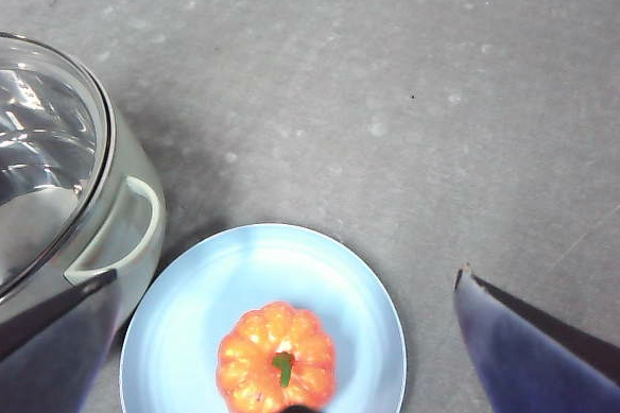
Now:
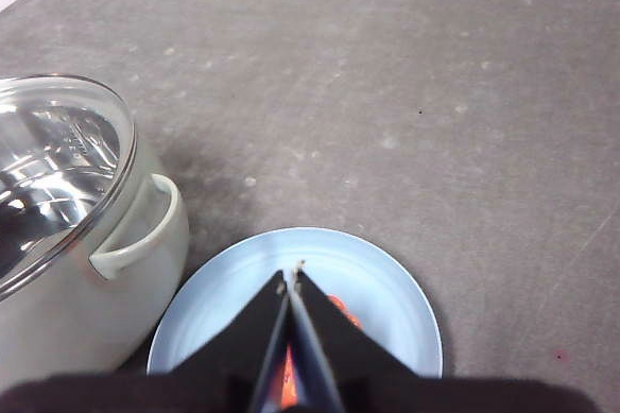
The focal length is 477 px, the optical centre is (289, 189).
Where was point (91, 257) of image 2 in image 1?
[68, 273]
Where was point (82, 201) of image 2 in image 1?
[53, 170]
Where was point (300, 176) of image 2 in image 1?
[283, 157]
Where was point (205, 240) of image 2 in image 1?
[181, 219]
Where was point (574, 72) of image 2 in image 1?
[573, 70]
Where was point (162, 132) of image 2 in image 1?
[139, 84]
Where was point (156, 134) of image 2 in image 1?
[131, 85]
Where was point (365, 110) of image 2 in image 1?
[356, 87]
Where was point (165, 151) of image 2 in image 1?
[140, 109]
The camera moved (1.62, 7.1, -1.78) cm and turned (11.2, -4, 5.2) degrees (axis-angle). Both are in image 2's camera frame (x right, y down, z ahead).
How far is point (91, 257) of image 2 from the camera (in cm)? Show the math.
Match in image 1: (68, 273)
Lens distortion: small
With the camera's turn undone = (68, 273) rotated by (-11.2, 4, -5.2) degrees = (109, 389)
Parallax in y = 389 - 257 = 132 px
Pixels from centre = 389 - 189 = 200 px
Depth = (focal length · move down - pixels from centre · move ahead) / parallax = (477 · 7.1 - 200 · (-1.78)) / 132 = (3386.7 - (-356)) / 132 = 3742.7 / 132 = 28.4 cm
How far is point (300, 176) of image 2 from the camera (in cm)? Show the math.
Match in image 1: (283, 157)
Lens distortion: small
With the camera's turn undone = (283, 157) rotated by (-11.2, 4, -5.2) degrees = (318, 250)
Parallax in y = 250 - 176 = 74 px
Pixels from centre = 250 - 189 = 61 px
Depth = (focal length · move down - pixels from centre · move ahead) / parallax = (477 · 7.1 - 61 · (-1.78)) / 74 = (3386.7 - (-108.58)) / 74 = 3495.28 / 74 = 47.2 cm
